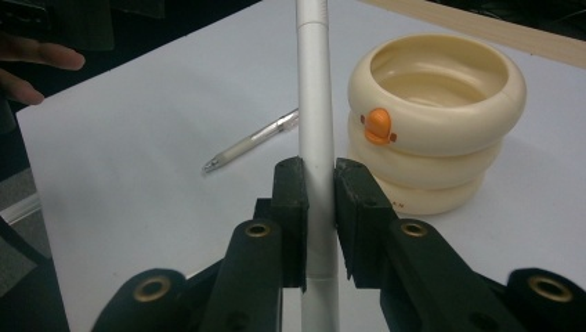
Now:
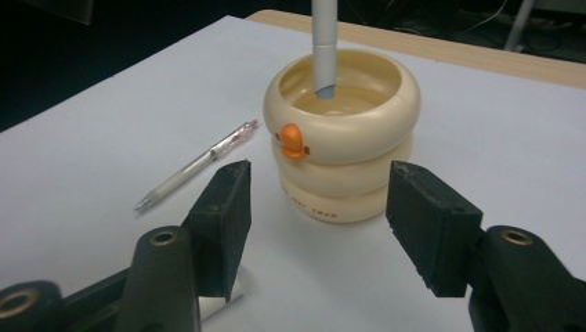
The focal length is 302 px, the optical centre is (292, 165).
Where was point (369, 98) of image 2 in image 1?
[458, 91]
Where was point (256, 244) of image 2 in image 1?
hidden
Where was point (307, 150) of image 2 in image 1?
[394, 137]
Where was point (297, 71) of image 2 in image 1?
[387, 52]
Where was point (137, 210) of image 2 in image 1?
[205, 170]
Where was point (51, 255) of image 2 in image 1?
[129, 197]
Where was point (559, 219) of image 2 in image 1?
out of view
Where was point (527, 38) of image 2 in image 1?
out of view
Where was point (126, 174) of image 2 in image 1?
[196, 134]
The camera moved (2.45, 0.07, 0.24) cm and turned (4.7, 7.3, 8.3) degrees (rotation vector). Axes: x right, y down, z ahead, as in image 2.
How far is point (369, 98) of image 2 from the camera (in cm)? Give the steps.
Same point in image 1: (458, 91)
Lens distortion: small
Corrected for the turn = (458, 91) rotated by (-4.7, -7.3, -8.3) degrees = (399, 101)
Disparity in x = 399 − 369 = 30 px
Pixels from centre = 399 − 292 = 107 px
Depth = (focal length × move right − pixels from centre × move ahead) / disparity = (302 × 2.45 − 107 × 0.24) / 30 = (739.9 − 25.68) / 30 = 714.22 / 30 = 23.8 cm
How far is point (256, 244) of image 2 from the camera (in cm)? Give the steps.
Same point in image 1: hidden, so can't triangulate
Depth ≈ 23.1 cm
